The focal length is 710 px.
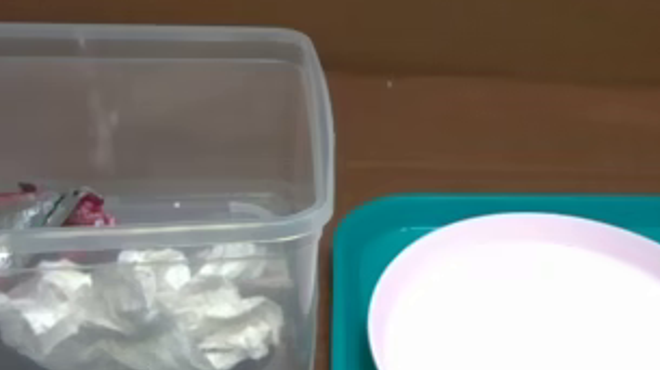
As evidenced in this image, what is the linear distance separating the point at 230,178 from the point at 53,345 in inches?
6.47

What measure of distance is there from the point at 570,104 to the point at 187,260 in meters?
0.41

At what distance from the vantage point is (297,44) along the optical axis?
0.38 metres

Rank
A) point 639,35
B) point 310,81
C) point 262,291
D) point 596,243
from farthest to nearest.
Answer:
point 639,35 > point 596,243 > point 310,81 > point 262,291

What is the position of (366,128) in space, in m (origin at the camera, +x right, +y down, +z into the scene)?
(0.029, -0.040, 0.524)

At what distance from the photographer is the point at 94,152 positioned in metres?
0.41

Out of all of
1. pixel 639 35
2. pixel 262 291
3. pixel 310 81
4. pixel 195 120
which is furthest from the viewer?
pixel 639 35

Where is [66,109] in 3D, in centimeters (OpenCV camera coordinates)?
(-13.7, -3.8, 40.0)

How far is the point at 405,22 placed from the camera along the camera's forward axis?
595 millimetres

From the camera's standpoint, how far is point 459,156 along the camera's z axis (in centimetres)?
49.1

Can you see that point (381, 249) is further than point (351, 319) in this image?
Yes

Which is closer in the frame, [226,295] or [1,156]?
[226,295]

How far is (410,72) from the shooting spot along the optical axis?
61.6 cm

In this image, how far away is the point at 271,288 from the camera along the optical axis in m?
0.28

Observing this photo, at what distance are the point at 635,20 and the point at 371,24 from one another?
0.22m

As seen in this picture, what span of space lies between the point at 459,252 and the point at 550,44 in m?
0.30

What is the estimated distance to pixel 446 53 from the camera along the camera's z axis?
0.61 metres

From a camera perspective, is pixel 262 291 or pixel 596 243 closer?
pixel 262 291

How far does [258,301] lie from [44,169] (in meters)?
0.18

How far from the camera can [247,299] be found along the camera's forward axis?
296mm

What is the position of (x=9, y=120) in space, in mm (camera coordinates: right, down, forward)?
(-166, -32, 402)

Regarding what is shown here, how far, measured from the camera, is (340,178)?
46.4 centimetres

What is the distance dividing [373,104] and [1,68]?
26.3cm
